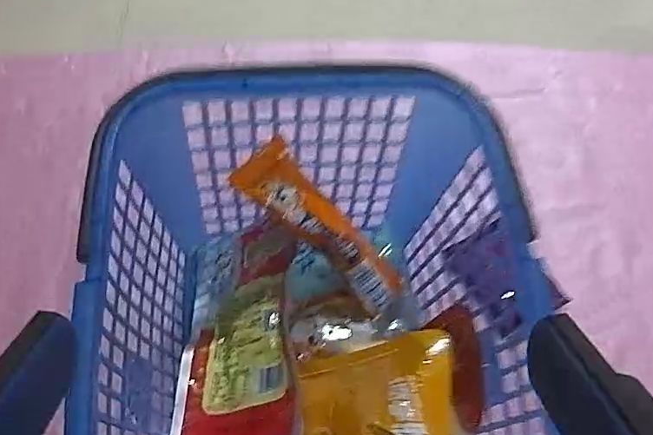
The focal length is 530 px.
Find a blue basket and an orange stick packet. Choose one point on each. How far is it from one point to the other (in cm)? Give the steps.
Blue basket: at (399, 146), depth ≈ 27.1 cm
Orange stick packet: at (269, 177), depth ≈ 25.2 cm
Difference across the image ≈ 6.8 cm
Depth difference = 27.1 − 25.2 = 1.9 cm
Straight-line distance = √(difference across the image² + depth difference²) = √(6.8² + 1.9²) = 7.1 cm
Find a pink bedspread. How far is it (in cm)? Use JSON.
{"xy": [636, 154], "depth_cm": 37.6}
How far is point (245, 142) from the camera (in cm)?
26.4
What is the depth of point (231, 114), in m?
0.249
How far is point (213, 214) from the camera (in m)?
0.304
